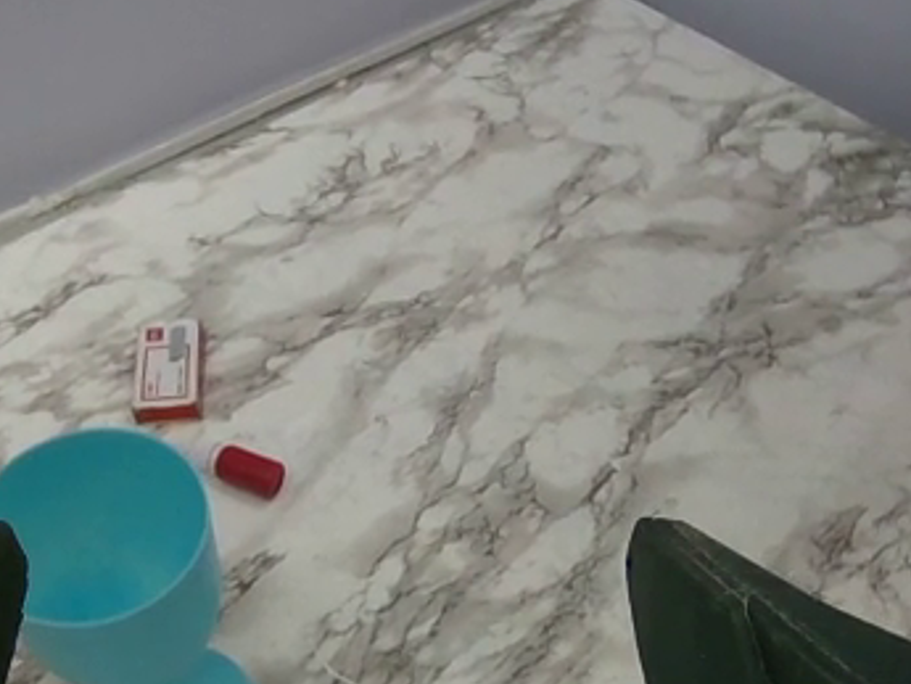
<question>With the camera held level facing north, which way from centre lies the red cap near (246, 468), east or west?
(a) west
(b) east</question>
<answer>(a) west</answer>
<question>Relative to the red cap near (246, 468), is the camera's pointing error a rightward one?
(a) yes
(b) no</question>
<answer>(a) yes</answer>
